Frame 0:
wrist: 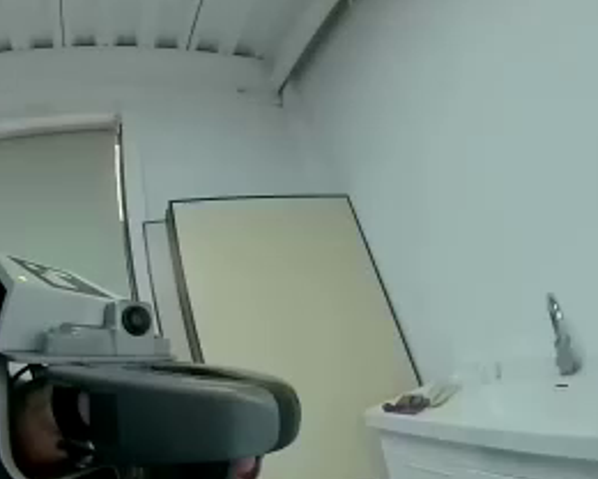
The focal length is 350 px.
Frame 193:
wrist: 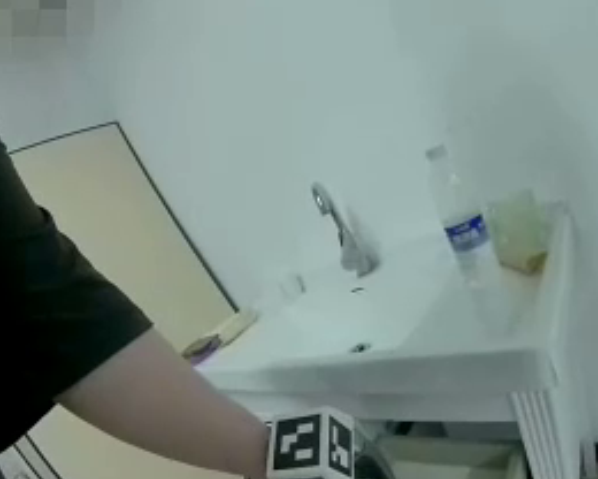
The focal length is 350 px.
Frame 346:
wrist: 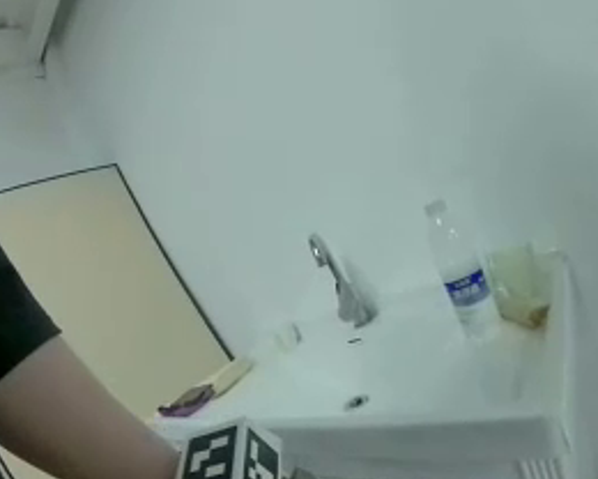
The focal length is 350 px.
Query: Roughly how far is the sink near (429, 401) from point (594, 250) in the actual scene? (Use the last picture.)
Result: Best guess: 0.49 metres.
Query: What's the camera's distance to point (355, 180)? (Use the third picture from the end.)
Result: Estimated at 1.88 metres.
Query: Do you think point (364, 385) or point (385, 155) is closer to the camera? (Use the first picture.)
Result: Point (364, 385), by the look of it.
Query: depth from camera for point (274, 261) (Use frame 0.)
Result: It's about 1.62 metres away.
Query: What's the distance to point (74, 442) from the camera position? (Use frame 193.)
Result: Roughly 1.03 metres from the viewpoint.
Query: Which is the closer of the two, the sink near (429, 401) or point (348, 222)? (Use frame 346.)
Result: It looks like the sink near (429, 401) is nearer.
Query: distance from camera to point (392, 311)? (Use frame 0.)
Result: Maybe 1.67 metres.
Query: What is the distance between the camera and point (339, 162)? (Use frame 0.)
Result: Point (339, 162) sits about 2.00 metres away.
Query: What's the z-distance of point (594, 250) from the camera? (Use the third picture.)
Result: Estimated at 0.53 metres.
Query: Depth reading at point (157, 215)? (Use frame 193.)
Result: Roughly 1.57 metres.
